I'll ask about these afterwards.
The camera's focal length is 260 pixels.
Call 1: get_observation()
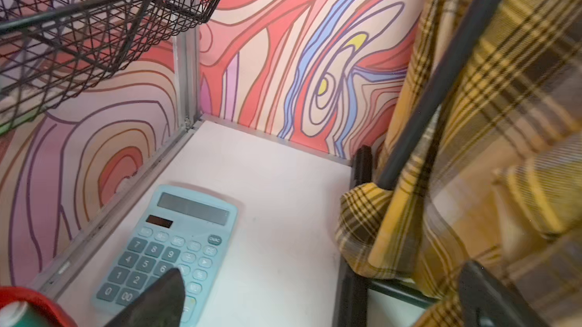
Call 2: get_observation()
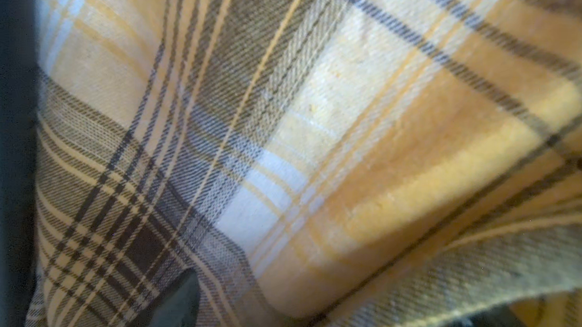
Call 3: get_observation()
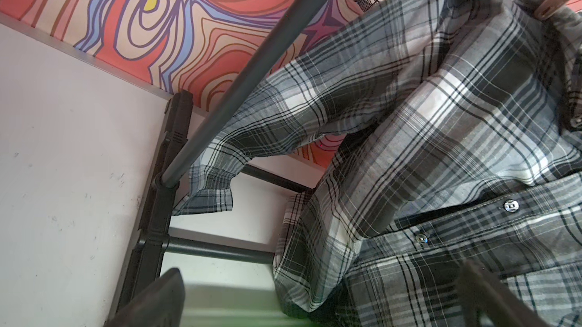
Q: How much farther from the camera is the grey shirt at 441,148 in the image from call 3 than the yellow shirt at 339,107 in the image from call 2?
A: 193 millimetres
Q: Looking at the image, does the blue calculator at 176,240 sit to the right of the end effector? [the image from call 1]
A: no
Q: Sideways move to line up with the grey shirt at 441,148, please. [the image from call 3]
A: 137 millimetres right
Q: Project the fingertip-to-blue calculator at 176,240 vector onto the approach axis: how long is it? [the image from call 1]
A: 184 millimetres
